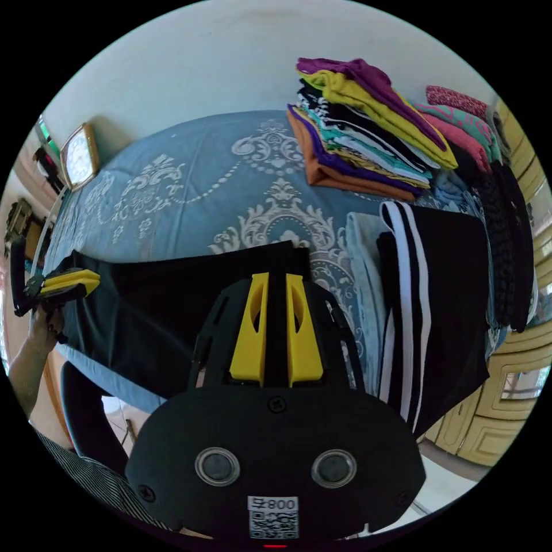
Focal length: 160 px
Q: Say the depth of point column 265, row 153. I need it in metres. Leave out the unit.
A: 0.438
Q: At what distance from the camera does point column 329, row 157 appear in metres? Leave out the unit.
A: 0.316
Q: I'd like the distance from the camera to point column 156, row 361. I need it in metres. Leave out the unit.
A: 0.257
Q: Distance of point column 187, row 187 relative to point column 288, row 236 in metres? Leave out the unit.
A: 0.355
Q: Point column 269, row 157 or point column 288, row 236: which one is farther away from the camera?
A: point column 269, row 157
